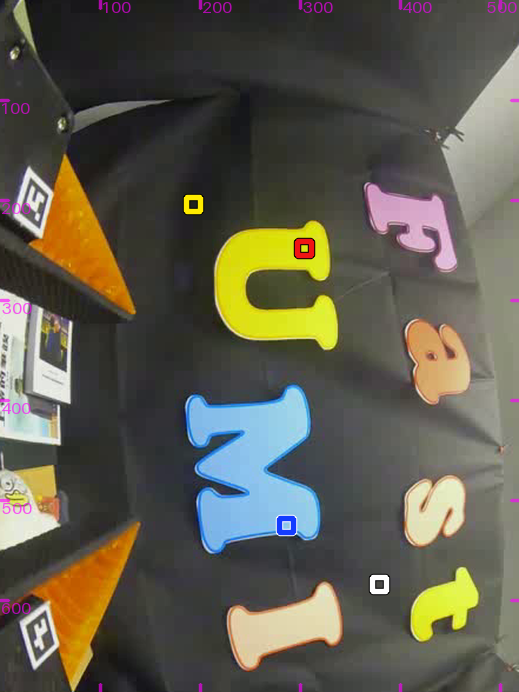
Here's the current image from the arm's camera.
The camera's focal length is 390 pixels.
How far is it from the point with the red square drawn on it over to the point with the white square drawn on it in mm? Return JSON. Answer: {"value_mm": 869}
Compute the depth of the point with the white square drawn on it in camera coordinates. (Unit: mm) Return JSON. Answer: {"value_mm": 773}
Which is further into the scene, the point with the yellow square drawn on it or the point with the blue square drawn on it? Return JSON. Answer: {"value": "point with the yellow square drawn on it"}
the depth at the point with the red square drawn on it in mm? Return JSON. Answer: {"value_mm": 952}
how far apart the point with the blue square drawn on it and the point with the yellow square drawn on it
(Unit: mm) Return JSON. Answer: {"value_mm": 810}
